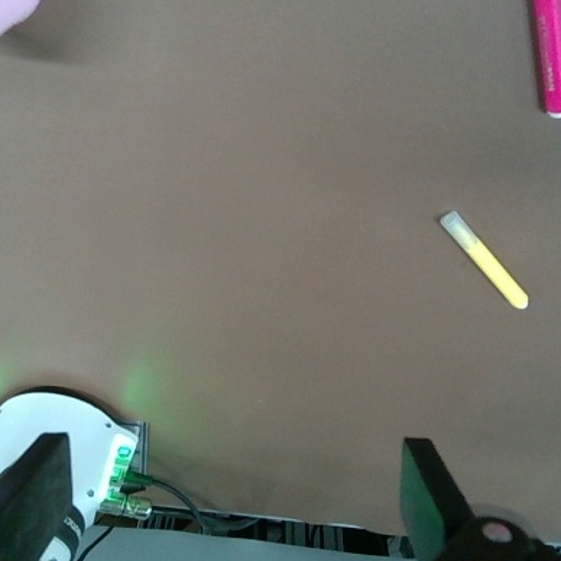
Q: If you read the photo like a line of English text, does the yellow marker at <485, 262> come before or after the middle?
A: after
Q: If each object's y is its pixel distance from the top edge of the image, which is farther from zero, the yellow marker at <485, 262> or the pink marker at <548, 20>?
A: the yellow marker
